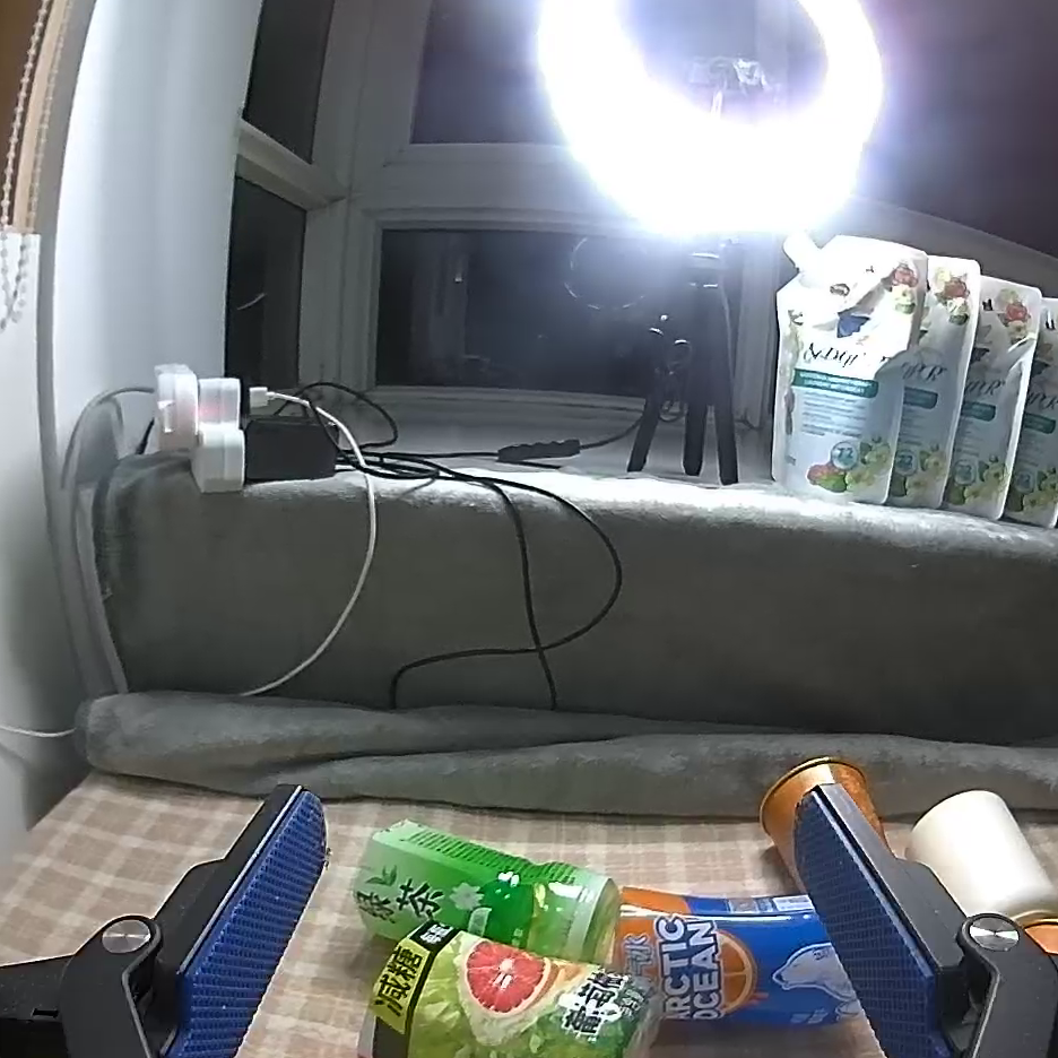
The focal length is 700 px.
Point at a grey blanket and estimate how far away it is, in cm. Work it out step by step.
Location: (457, 753)
Edge pixels: (613, 812), (616, 716)
Span in the image = √((616 - 613)² + (812 - 716)²) = 96 px
True span ≈ 6.3 cm
Distance = focal length · true span / span in the image = 700 · 6.3 / 96 = 45.9 cm
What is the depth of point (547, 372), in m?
1.165
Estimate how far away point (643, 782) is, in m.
0.428
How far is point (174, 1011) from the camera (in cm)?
6.3
